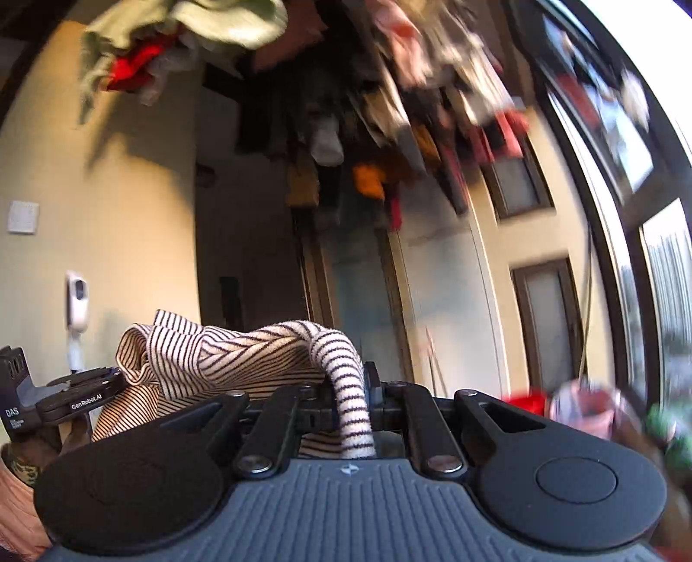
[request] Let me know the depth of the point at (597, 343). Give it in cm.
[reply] Around 159.5 centimeters.
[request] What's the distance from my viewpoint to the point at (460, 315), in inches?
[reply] Around 83.4 inches.
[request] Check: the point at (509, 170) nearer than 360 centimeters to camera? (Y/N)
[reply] Y.
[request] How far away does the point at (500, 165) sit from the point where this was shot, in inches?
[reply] Around 78.5 inches.
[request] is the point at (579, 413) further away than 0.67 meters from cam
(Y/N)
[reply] Y.
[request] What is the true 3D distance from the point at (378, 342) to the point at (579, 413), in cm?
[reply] Around 152.2 centimeters.
